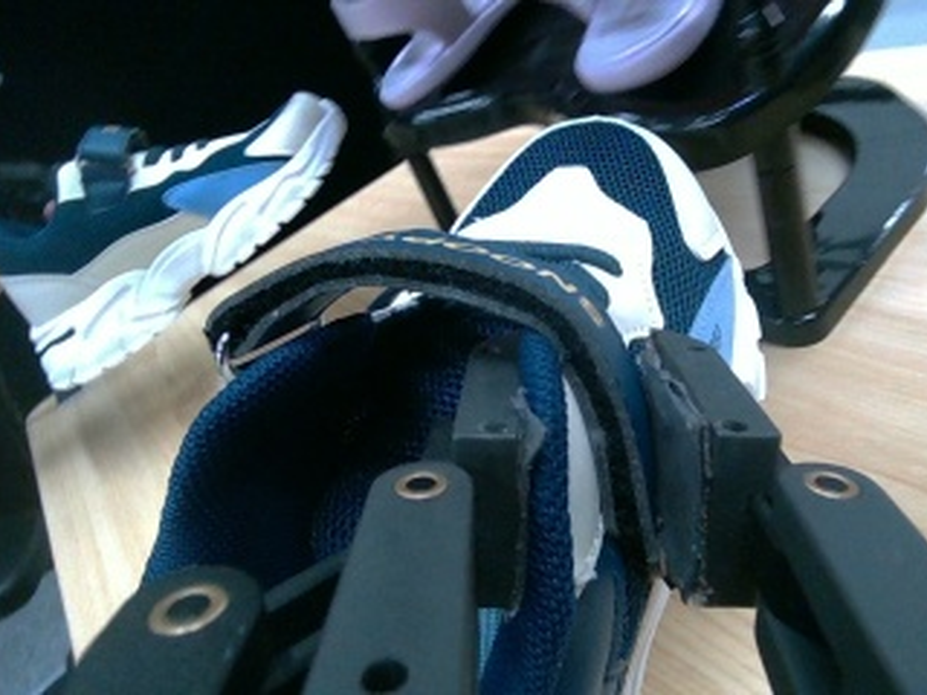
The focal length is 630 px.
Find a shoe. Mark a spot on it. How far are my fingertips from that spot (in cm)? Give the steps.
Where the fingertips would meet: pixel (584, 383), depth ≈ 11.2 cm
Shoe: pixel (166, 212), depth ≈ 33.8 cm
Forward = object depth - fingertip depth = 33.8 - 11.2 = 22.6 cm
Right of the fingertips ≈ -20.8 cm
Down from the fingertips ≈ -7.9 cm
Distance = √(forward² + right² + down²) = √(22.6² + (-20.8)² + (-7.9)²) = 31.7 cm
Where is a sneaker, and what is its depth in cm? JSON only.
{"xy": [308, 432], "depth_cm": 12.0}
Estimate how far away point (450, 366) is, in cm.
13.0
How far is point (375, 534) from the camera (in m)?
0.062
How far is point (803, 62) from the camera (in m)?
0.198
